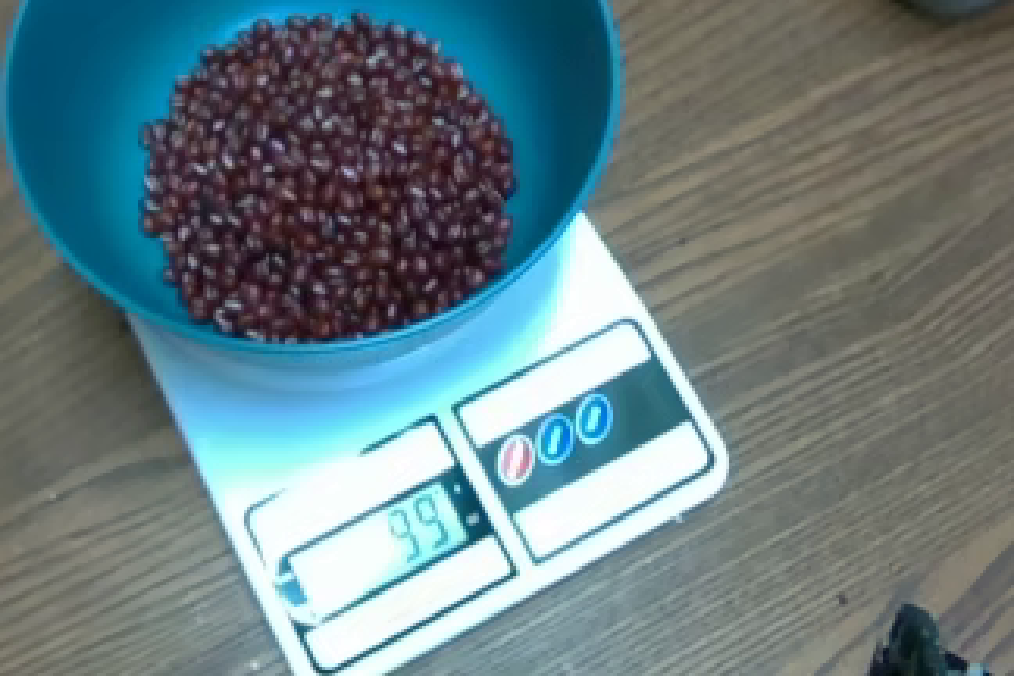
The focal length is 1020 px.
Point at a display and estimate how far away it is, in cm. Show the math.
Location: (411, 530)
Edges: (304, 588), (456, 508)
Apparent size = √((456 − 304)² + (588 − 508)²) = 172 px
Physical size ≈ 5.3 cm
Depth = focal length × physical size ÷ apparent size = 1020 × 5.3 ÷ 172 = 31.4 cm
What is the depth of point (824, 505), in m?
0.335
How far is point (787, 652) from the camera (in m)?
0.319
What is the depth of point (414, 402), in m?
0.327
